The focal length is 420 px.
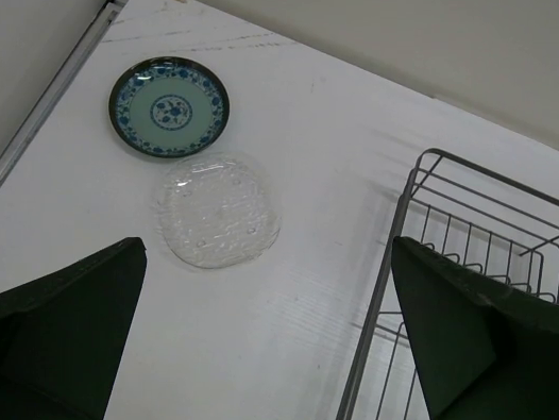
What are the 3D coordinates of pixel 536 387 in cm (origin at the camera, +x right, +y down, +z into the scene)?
(4.0, 2.7, 6.4)

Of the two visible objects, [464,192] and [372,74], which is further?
[372,74]

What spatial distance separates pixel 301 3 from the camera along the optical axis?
0.558 meters

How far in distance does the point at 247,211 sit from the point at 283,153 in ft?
0.309

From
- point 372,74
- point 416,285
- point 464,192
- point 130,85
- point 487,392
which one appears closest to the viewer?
point 487,392

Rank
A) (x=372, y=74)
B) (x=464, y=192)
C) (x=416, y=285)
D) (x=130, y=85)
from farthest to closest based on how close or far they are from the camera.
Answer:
(x=372, y=74), (x=464, y=192), (x=130, y=85), (x=416, y=285)

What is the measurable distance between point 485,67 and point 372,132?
17.1cm

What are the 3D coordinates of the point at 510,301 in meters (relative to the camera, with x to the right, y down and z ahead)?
(0.047, 0.019, 0.085)

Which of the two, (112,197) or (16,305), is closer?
(16,305)

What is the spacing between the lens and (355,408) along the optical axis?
46.6 cm

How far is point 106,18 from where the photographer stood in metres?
0.585

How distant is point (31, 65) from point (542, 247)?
2.377ft

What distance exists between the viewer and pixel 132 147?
507mm

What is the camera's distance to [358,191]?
21.74 inches

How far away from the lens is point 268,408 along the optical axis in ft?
1.481

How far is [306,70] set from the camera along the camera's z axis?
0.599 meters

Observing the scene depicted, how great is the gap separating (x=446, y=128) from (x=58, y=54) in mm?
562

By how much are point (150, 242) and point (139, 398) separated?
6.51 inches

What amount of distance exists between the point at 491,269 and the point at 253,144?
1.152 ft

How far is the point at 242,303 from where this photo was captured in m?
0.482

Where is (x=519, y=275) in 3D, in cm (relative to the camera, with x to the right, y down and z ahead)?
(32.2, 8.8, 55.4)

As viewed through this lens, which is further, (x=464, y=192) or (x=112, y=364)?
(x=464, y=192)

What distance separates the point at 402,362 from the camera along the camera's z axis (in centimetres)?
49.0
